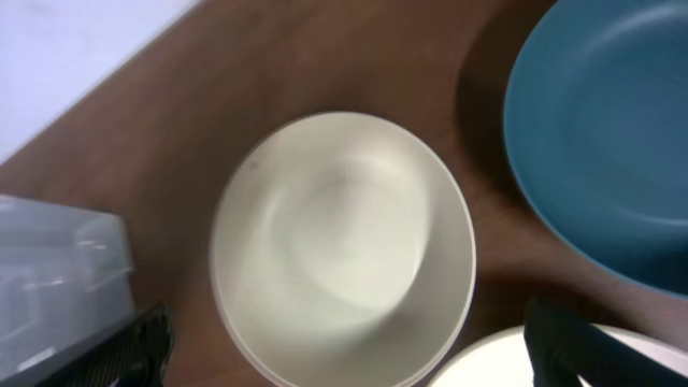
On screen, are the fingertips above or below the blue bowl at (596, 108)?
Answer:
Below.
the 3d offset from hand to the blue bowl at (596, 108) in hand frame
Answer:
Right 16.8 centimeters, up 2.7 centimeters, forward 16.1 centimeters.
